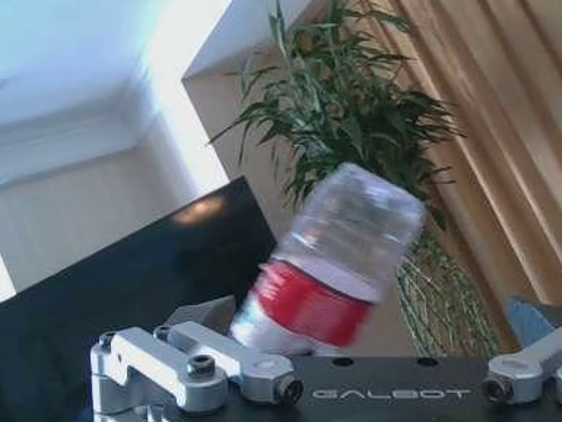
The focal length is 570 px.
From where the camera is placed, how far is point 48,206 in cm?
337.2

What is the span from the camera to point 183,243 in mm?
2572

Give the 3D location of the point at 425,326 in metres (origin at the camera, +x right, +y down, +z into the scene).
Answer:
(0.549, 0.437, 2.147)

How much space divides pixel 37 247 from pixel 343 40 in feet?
6.656

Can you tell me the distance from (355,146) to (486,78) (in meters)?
0.774

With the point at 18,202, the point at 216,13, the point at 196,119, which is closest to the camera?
the point at 216,13

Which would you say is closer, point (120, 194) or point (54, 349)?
point (54, 349)

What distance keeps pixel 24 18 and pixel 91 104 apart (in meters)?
1.059

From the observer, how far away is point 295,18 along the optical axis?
9.270ft

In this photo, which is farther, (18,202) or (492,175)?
(18,202)

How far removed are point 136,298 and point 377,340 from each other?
1.221 metres

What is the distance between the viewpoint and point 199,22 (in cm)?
257.6

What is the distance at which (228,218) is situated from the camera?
8.471 ft

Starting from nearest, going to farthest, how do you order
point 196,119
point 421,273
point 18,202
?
point 421,273 < point 196,119 < point 18,202

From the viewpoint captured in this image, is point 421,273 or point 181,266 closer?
point 421,273

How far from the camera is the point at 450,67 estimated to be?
253.1 cm

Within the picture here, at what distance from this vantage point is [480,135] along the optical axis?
251.8cm

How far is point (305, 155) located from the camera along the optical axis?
7.432ft

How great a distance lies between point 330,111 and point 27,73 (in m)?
1.530

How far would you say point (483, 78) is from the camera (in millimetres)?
2413

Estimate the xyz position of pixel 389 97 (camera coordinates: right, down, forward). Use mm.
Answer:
(419, -443, 2168)

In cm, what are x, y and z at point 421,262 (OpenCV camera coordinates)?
(52.8, 19.2, 212.2)

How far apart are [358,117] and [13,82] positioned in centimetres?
170.8
